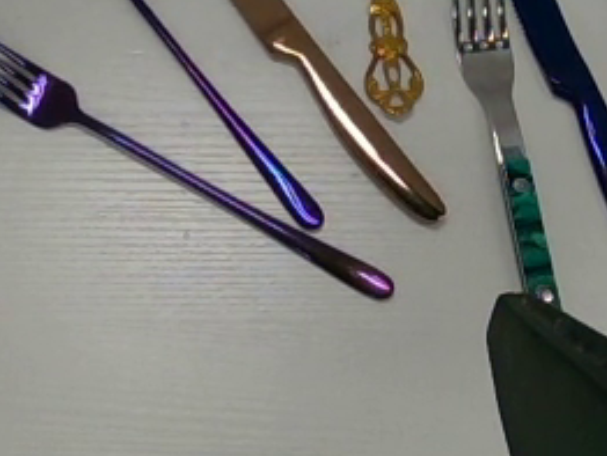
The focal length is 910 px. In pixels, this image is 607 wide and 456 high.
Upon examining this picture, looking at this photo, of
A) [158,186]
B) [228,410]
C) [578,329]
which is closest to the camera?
[578,329]

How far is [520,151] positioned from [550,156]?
0.57 inches

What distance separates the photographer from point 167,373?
0.360m

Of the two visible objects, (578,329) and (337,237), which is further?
(337,237)

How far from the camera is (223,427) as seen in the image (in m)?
0.355

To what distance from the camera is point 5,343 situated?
14.23 inches

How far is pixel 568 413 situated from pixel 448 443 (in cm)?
25.0

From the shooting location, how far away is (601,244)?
14.92 inches

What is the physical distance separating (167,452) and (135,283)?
69 millimetres

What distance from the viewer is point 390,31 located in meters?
0.400

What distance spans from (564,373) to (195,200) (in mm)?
277

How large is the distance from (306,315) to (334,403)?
0.120 feet

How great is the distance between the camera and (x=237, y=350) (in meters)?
0.363

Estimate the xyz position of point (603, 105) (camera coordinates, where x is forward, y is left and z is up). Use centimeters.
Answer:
(39.2, -12.8, 5.3)

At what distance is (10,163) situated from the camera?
38.2cm

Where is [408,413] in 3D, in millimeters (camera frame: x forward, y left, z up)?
(358, -41, -72)

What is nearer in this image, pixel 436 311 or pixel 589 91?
pixel 436 311

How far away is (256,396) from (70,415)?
7.3cm

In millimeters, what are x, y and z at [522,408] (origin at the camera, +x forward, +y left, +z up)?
(135, -32, -27)

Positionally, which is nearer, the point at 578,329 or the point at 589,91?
the point at 578,329

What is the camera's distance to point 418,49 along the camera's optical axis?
1.315 feet

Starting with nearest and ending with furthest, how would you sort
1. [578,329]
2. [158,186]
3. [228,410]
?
[578,329] < [228,410] < [158,186]

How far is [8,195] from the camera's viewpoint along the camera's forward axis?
14.89 inches
